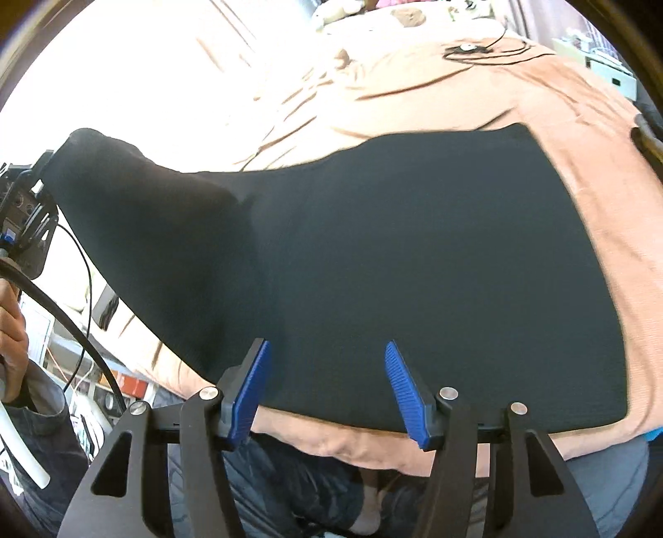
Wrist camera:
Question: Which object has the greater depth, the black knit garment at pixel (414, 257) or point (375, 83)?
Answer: Farther: point (375, 83)

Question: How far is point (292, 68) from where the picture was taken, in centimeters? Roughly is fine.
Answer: Maybe 66 centimeters.

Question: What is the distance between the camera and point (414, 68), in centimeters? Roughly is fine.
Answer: 39 centimeters.

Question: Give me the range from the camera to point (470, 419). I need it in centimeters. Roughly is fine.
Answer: Roughly 6 centimeters.

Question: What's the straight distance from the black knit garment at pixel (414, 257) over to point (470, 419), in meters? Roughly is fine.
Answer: I'd say 0.15 meters.

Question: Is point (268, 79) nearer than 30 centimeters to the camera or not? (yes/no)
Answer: no

